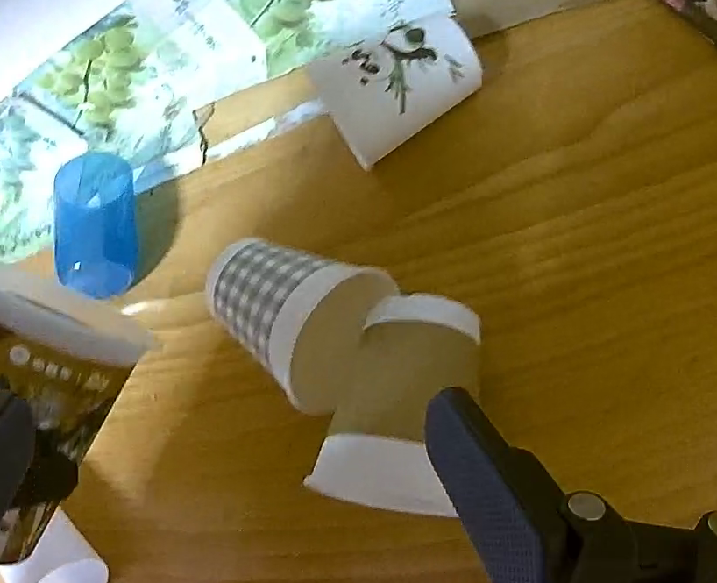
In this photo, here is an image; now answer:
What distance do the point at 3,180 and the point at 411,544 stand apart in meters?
0.552

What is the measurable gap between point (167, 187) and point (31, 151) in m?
0.208

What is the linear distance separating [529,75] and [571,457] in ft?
0.701

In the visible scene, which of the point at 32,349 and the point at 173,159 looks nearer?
the point at 32,349

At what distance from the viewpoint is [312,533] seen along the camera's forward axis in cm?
25.5

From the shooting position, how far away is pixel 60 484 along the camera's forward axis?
16.9 centimetres

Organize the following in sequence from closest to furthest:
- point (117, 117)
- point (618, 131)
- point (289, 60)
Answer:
point (618, 131) < point (289, 60) < point (117, 117)

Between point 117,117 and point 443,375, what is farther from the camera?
point 117,117

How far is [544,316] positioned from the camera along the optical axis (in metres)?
0.252

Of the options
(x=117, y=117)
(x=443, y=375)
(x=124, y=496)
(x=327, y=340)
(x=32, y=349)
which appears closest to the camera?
(x=32, y=349)

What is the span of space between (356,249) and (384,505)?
0.141 metres

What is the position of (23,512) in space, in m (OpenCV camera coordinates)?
(-0.112, 0.082, 0.153)

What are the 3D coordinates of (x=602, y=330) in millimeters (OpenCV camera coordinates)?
(117, 20, 237)

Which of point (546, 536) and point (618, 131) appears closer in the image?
point (546, 536)

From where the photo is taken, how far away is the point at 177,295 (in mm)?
350

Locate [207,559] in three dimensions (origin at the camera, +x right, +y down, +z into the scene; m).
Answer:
(-0.076, 0.152, 0.269)

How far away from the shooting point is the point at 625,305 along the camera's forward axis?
23.7 cm

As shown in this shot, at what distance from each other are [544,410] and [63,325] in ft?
0.670

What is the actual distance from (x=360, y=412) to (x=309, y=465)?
8.2cm

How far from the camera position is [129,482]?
1.008 ft

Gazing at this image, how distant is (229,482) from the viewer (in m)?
0.283

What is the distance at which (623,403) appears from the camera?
0.221 m

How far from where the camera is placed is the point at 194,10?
36.2cm
